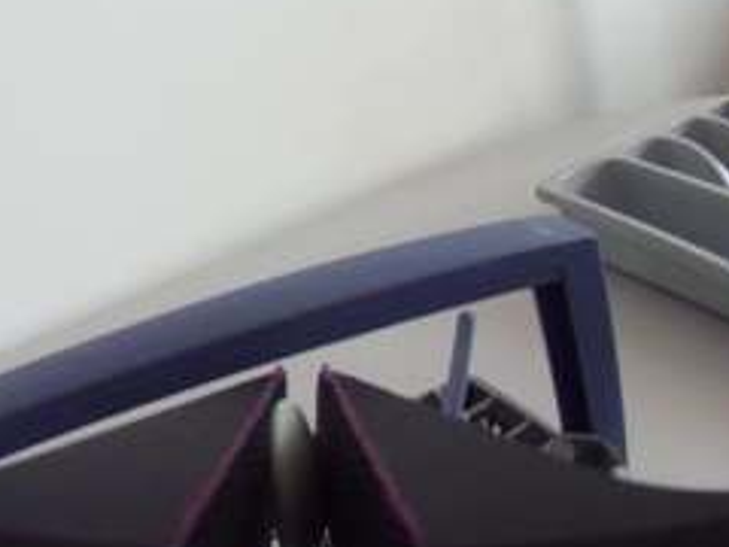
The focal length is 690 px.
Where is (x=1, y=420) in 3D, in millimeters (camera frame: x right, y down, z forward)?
(-61, 26, 104)

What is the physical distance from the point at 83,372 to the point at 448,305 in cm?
6.8

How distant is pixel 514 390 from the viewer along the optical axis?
0.42 m

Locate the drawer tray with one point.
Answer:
(636, 223)

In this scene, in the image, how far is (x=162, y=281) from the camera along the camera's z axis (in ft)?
2.24

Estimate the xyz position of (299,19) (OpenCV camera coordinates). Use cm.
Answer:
(-6.5, -26.1, 67.3)

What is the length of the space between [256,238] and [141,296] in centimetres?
14.0

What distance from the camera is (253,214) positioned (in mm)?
716

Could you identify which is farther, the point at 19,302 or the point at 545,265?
the point at 19,302

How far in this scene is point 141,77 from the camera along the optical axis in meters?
0.61

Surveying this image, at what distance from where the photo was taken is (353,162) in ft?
2.49

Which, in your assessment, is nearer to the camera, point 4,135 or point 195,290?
point 4,135

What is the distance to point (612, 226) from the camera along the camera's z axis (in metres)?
0.47

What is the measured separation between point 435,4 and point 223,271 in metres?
0.39

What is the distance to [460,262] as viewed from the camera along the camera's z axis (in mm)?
132

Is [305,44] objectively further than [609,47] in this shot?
No

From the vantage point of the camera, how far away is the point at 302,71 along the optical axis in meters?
0.69

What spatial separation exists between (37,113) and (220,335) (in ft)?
1.81
